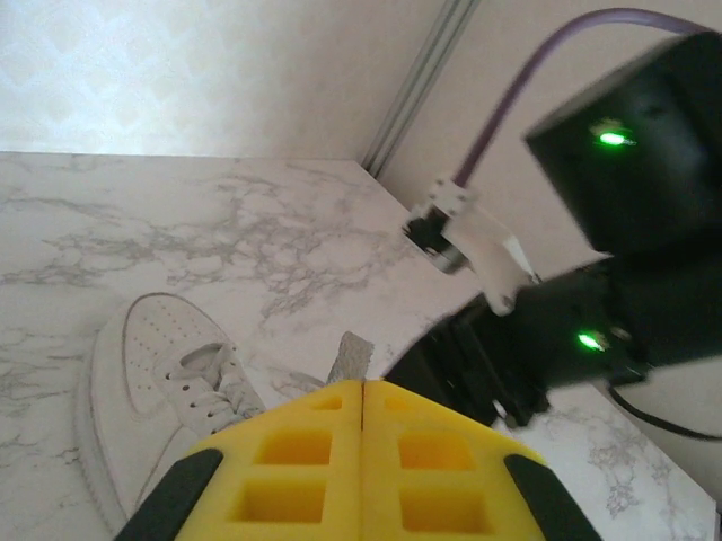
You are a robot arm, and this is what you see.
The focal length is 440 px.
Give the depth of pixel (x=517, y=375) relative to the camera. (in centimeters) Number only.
21.6
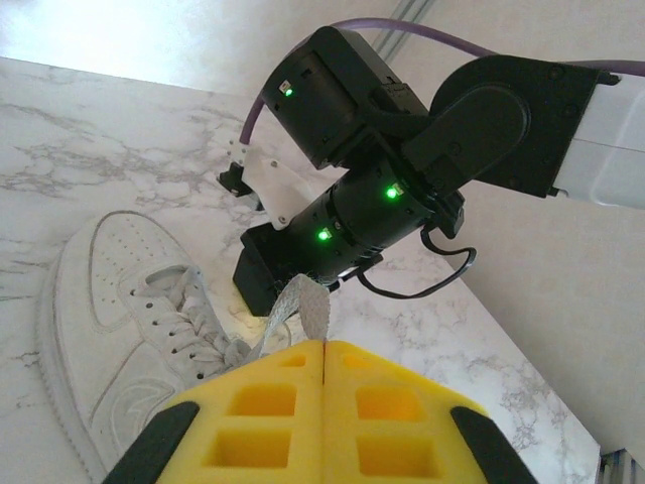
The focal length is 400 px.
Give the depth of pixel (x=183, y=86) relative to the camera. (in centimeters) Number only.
54.0
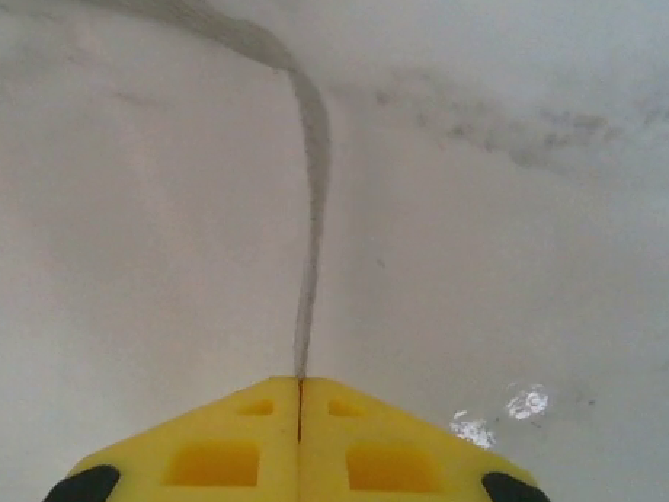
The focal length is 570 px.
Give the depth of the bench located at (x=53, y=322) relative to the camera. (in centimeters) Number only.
10.4
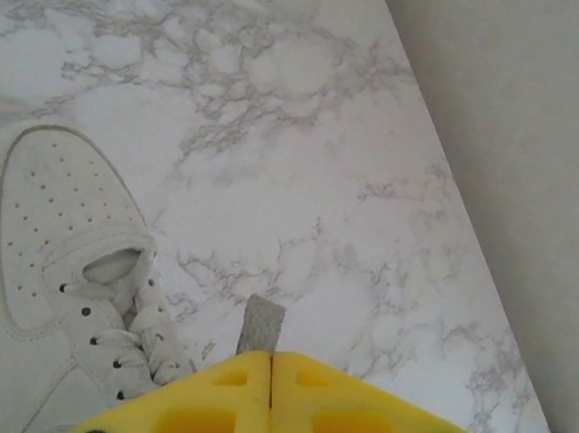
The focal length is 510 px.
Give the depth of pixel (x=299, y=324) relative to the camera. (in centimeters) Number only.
38.5
